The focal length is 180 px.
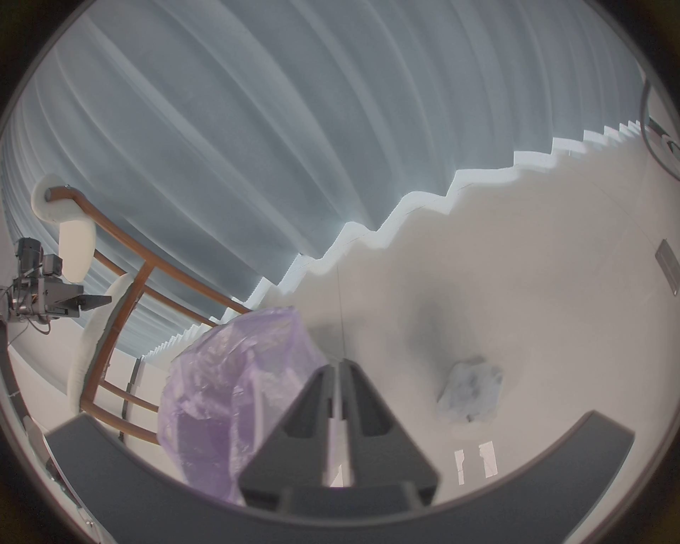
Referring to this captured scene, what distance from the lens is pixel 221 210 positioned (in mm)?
438

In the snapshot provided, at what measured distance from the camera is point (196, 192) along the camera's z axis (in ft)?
1.256

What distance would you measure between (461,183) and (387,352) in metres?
0.503

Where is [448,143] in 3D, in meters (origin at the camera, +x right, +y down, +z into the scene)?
(0.264, -0.312, 0.348)

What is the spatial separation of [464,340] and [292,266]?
54.6cm

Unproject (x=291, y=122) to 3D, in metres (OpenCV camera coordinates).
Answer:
(-0.100, -0.311, 0.310)

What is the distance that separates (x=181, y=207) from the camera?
0.375 m

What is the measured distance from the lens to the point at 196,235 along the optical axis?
49.5 cm

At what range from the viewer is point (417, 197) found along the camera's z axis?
50.6 centimetres

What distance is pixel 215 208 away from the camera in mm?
427

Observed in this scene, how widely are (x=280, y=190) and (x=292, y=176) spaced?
47 millimetres

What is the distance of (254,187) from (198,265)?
0.379 m

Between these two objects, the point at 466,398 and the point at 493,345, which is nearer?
the point at 466,398

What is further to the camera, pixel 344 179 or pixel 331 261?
pixel 331 261

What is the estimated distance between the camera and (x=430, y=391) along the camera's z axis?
0.810 feet

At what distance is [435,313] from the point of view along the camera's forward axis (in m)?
0.318

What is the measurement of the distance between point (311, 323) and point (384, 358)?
0.208m

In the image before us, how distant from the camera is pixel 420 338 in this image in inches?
12.06

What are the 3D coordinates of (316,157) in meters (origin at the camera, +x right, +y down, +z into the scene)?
(-0.053, -0.260, 0.372)

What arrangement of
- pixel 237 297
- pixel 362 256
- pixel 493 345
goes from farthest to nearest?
pixel 237 297, pixel 362 256, pixel 493 345

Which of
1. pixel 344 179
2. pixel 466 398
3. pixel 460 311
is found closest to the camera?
pixel 466 398

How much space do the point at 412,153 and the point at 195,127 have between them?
49.2cm
